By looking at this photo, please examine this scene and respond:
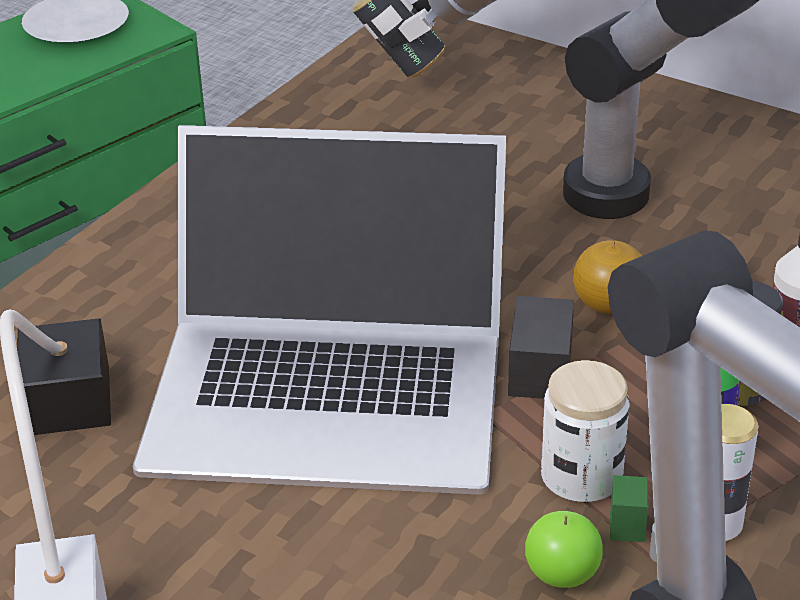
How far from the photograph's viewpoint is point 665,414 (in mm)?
1174

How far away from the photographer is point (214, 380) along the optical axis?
1.700m

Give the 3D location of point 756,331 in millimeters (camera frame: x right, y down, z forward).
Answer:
(245, 22, 1101)

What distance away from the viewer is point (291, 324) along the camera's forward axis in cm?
177.0

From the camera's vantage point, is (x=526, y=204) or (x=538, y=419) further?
(x=526, y=204)

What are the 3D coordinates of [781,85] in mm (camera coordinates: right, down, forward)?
(506, -285, 2125)

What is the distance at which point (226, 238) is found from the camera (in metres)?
1.759

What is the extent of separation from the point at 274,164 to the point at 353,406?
0.283 m

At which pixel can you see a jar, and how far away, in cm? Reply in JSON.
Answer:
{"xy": [584, 430], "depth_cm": 149.7}

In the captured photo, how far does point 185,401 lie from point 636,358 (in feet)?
1.594

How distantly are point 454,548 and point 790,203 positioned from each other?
2.338ft

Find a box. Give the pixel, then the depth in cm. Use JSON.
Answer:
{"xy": [538, 343], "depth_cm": 165.6}

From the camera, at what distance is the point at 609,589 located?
4.834 ft

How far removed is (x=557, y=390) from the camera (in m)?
1.509

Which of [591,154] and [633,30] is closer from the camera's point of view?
[633,30]

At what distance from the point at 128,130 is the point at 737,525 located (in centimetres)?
148.6

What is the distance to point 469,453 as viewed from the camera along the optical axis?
160.4 centimetres

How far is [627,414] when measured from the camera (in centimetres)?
151.7

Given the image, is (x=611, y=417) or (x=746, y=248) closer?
(x=611, y=417)
